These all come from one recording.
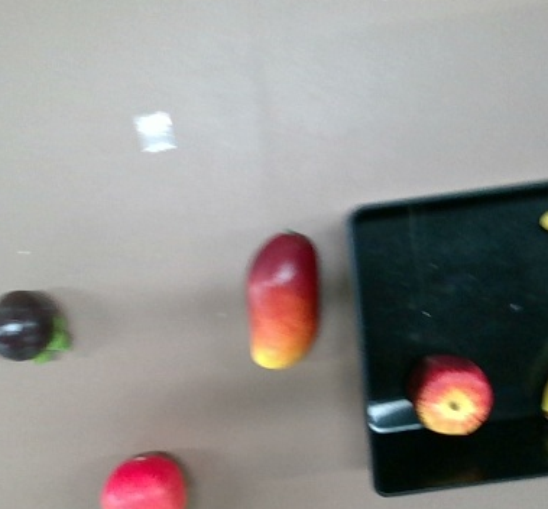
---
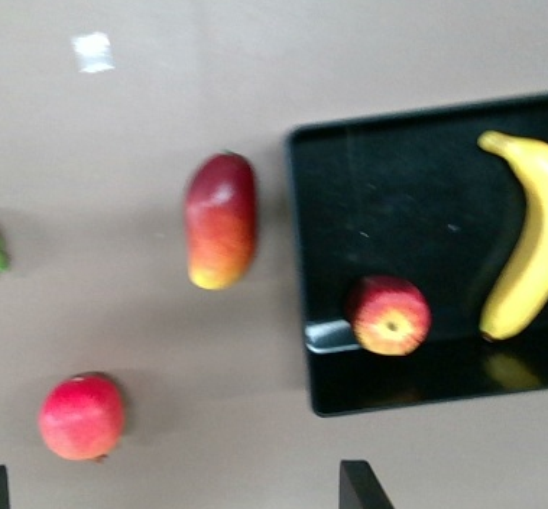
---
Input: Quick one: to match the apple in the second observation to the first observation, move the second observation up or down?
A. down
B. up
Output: A
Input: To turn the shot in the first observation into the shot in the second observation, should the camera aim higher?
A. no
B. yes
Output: A
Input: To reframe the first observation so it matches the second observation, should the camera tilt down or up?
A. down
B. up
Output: A
